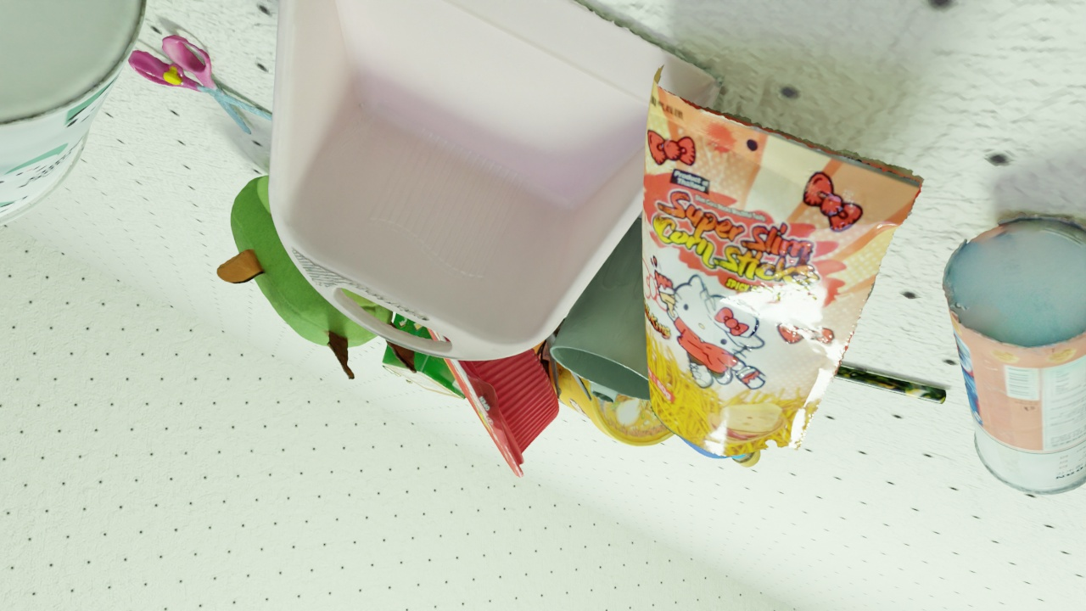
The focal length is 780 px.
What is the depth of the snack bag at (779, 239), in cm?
39.4
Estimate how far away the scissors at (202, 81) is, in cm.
61.7
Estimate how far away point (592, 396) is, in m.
0.640
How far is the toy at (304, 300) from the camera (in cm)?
74.2
